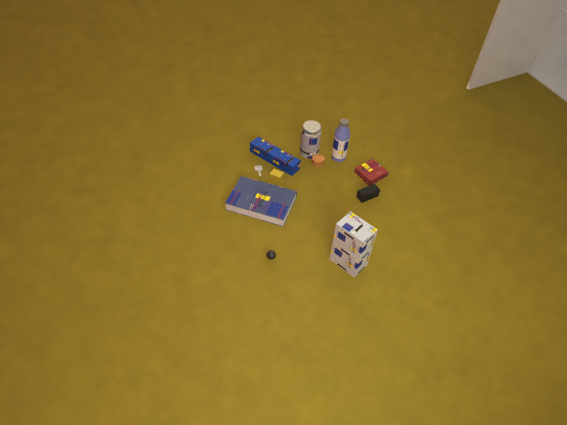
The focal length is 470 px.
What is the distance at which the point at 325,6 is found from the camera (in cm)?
242.0

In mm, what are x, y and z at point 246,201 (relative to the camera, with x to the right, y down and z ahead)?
(-116, -34, 1453)

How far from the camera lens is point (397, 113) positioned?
1.83 m

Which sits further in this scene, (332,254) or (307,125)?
(307,125)

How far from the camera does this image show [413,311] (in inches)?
49.35

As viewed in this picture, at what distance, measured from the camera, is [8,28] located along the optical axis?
2150mm

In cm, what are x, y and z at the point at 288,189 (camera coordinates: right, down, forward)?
(1.7, -7.4, 149.5)

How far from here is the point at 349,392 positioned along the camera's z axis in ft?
3.62

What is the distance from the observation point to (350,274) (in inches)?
52.00

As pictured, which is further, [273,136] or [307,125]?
[273,136]

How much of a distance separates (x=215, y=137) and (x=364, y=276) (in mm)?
756

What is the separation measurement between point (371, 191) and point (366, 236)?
325mm

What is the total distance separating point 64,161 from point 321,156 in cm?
87.5

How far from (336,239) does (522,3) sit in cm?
121.8

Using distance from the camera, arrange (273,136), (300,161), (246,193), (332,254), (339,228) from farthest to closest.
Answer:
1. (273,136)
2. (300,161)
3. (246,193)
4. (332,254)
5. (339,228)

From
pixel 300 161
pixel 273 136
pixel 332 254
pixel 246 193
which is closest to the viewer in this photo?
pixel 332 254

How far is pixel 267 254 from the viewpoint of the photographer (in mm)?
1333

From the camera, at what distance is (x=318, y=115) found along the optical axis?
1.80 m

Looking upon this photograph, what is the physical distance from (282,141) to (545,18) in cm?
117.4

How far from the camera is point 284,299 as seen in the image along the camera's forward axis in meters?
1.26

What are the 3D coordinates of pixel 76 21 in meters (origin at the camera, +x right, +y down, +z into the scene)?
(-0.984, -0.907, 2.217)

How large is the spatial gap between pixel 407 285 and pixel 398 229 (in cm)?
20.5
